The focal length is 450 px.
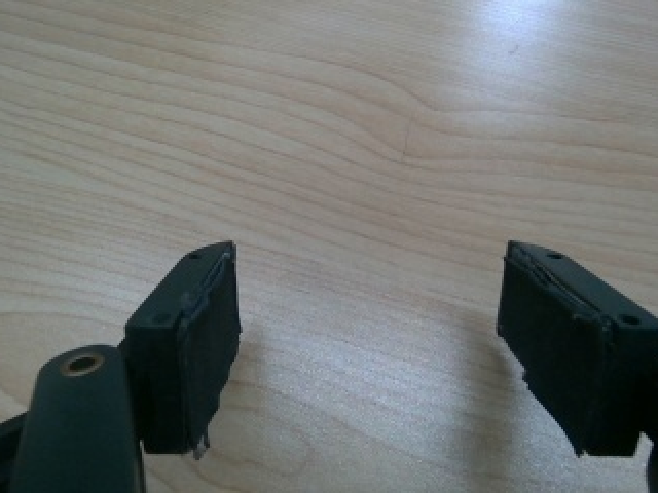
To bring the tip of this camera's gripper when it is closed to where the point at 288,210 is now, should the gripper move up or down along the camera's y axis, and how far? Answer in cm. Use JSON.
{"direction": "up", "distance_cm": 1.9}

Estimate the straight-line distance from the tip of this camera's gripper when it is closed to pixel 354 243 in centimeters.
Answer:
1.8

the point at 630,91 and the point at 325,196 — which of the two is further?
the point at 630,91

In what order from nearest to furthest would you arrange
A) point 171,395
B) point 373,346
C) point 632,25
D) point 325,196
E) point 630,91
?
1. point 171,395
2. point 373,346
3. point 325,196
4. point 630,91
5. point 632,25

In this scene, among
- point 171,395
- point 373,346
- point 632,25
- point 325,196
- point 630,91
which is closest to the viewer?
point 171,395

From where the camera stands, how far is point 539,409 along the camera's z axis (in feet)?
0.339

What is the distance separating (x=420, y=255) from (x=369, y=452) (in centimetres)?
5.3

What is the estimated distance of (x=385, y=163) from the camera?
14.3 centimetres

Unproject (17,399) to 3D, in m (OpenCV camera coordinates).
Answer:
(-0.073, 0.036, 0.104)

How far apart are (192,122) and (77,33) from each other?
7.8cm

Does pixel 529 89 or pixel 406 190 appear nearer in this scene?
pixel 406 190

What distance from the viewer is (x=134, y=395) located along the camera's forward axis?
67 mm

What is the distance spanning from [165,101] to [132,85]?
0.017m

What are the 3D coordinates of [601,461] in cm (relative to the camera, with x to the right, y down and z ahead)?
(5.9, 4.6, 9.5)

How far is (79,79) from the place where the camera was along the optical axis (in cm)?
16.7

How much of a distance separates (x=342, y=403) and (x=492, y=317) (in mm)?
45

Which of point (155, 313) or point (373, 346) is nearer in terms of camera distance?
point (155, 313)

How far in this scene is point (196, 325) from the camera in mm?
70

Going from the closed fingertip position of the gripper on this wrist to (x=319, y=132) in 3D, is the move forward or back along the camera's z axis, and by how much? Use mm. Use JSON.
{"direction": "forward", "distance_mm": 38}

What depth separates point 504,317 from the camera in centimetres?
10.9

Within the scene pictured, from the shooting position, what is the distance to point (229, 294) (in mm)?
88

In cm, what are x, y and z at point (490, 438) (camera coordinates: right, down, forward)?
(3.6, 4.3, 10.0)

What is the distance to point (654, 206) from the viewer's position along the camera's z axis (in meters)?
0.135

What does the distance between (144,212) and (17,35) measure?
0.384 feet

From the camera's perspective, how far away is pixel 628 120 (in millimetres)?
155

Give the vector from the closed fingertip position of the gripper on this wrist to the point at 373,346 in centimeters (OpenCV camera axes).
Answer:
(0.2, 1.6, -0.1)
